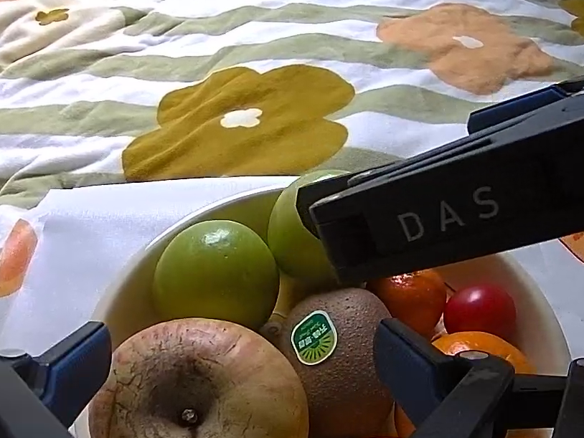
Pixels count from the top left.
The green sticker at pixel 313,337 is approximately 0.7 inches in width.
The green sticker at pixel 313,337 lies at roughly 7.5 inches from the camera.
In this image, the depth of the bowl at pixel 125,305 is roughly 8.6 inches.
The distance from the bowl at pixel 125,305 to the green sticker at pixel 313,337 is 3.2 inches.
